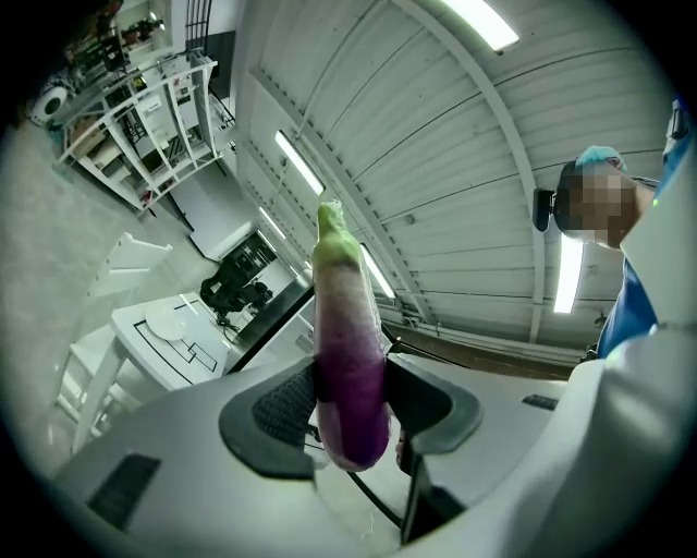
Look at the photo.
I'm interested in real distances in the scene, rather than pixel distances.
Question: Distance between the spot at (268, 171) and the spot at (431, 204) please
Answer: 3705 mm

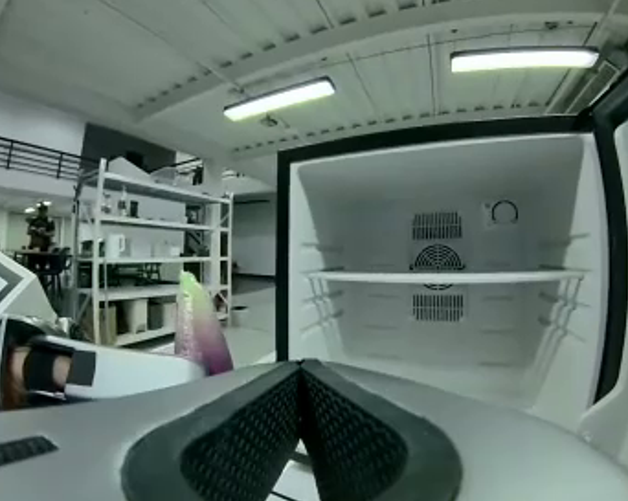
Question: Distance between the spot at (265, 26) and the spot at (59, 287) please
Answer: 4800 mm

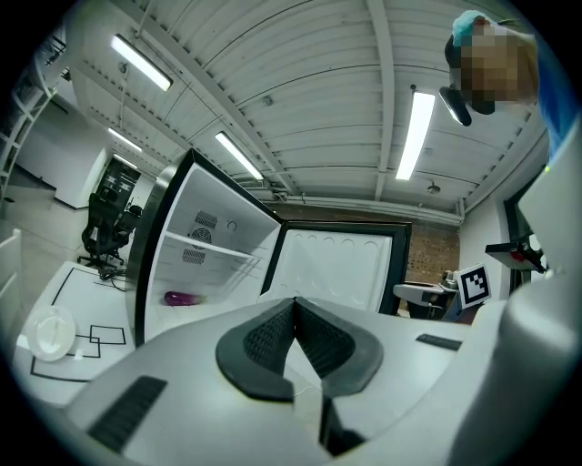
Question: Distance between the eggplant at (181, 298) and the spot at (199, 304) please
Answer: 91 mm

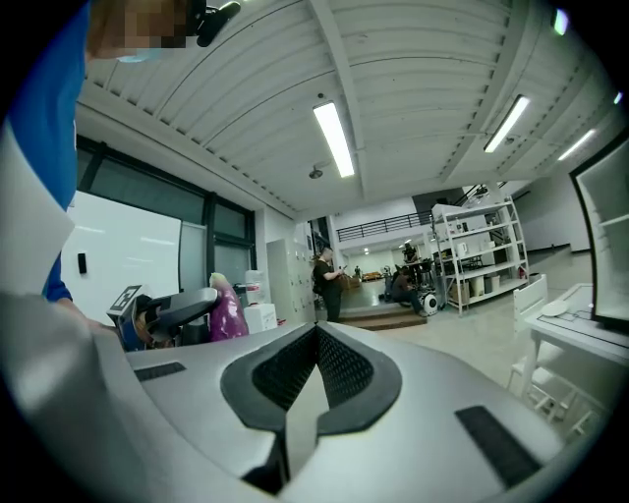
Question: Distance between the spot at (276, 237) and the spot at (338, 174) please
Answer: 1772 mm

